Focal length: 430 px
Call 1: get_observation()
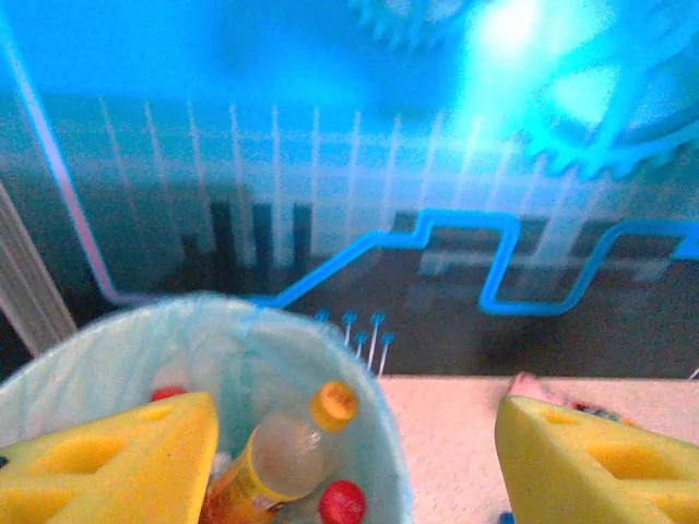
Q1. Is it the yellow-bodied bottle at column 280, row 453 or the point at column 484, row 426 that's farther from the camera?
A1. point at column 484, row 426

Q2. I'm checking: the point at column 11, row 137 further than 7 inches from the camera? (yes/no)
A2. Yes.

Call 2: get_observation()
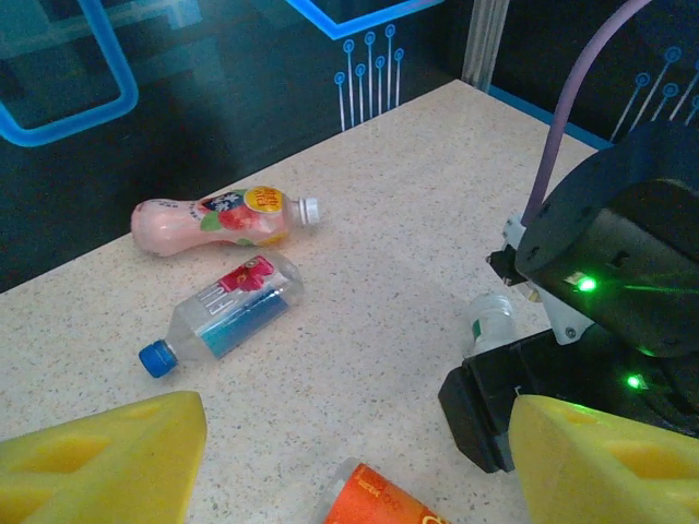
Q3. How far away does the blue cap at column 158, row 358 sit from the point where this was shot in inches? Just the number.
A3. 14.8

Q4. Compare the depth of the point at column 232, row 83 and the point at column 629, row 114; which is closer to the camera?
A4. point at column 232, row 83

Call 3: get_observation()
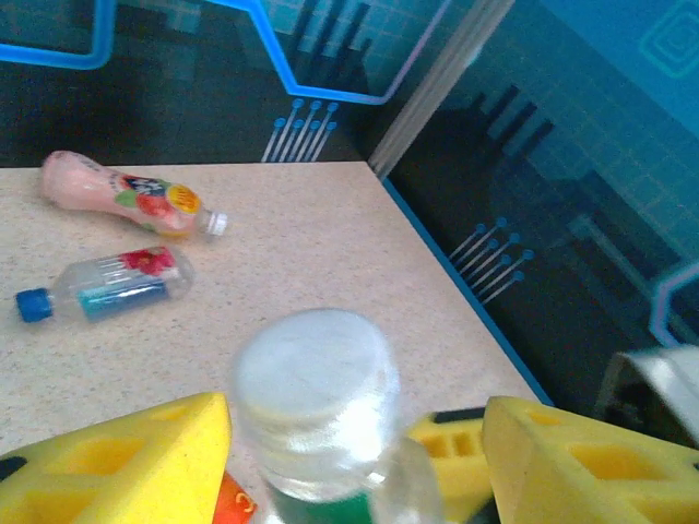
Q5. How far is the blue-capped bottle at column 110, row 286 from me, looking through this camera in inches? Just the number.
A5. 16.7

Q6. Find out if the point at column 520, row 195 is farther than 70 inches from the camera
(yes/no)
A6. No.

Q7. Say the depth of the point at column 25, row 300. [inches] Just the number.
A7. 15.3

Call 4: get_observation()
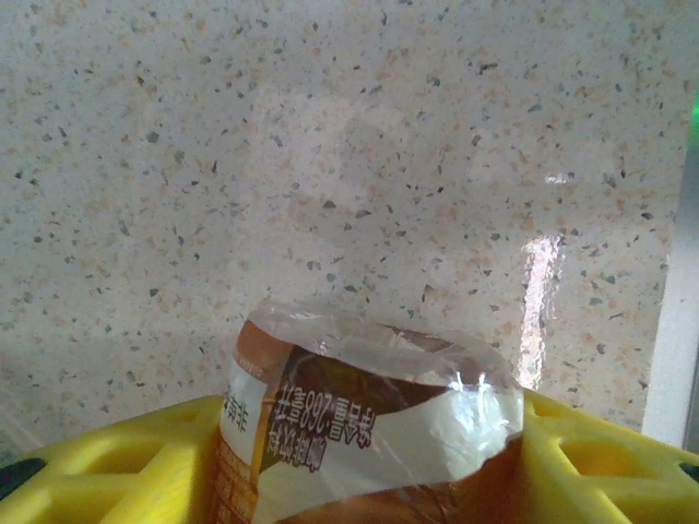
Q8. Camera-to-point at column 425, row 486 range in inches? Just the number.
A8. 2.4

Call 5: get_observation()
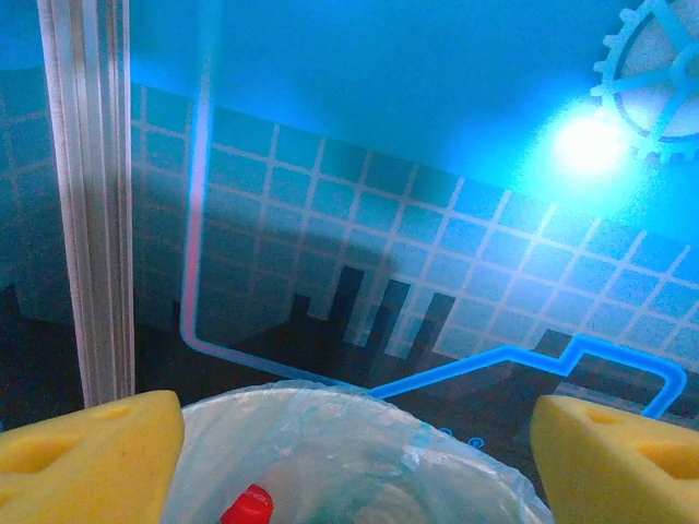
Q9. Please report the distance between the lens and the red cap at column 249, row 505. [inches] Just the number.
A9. 10.3

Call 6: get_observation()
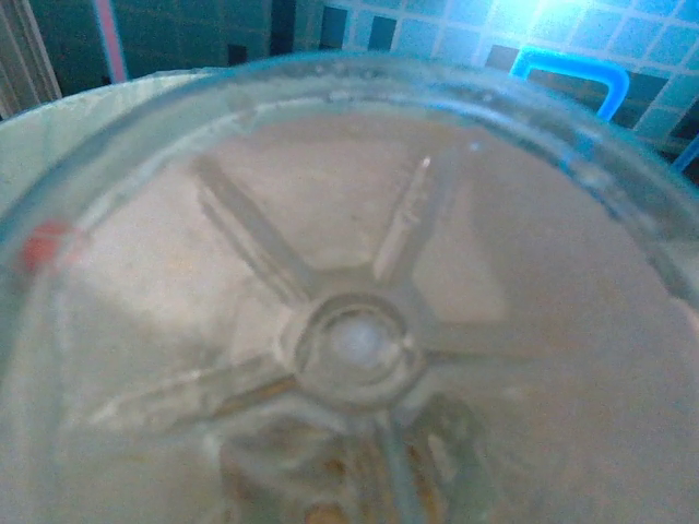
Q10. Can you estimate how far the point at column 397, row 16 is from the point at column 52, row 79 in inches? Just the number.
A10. 12.6

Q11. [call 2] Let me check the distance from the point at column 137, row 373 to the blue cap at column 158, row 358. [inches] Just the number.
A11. 2.2

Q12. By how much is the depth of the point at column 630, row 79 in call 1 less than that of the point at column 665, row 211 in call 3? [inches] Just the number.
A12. 8.1

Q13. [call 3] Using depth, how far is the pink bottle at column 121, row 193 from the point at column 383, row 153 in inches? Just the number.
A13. 21.3

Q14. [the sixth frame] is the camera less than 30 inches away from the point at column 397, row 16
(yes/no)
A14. Yes.

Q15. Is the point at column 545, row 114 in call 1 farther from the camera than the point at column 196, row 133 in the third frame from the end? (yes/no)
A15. Yes.

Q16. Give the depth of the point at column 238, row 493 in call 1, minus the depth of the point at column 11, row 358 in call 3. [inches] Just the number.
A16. -2.9

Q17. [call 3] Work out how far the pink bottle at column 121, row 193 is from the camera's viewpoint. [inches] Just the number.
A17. 19.5

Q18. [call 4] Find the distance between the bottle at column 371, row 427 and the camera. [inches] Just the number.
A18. 2.5

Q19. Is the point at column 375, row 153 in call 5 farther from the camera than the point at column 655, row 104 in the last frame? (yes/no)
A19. No.

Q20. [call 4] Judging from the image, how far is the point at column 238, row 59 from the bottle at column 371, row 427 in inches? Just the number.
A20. 4.4

